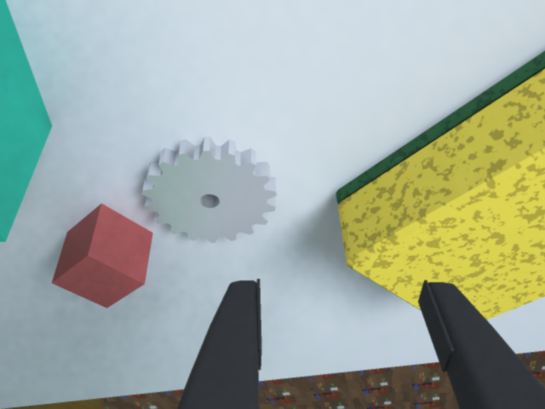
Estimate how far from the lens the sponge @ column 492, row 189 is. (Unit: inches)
6.3 inches
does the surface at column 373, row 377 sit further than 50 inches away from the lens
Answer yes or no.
Yes
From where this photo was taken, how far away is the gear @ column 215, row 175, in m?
0.194 metres
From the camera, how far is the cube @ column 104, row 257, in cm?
20.2 centimetres
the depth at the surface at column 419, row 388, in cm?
191.2 centimetres
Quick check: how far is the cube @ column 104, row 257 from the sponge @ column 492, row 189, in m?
0.141 metres
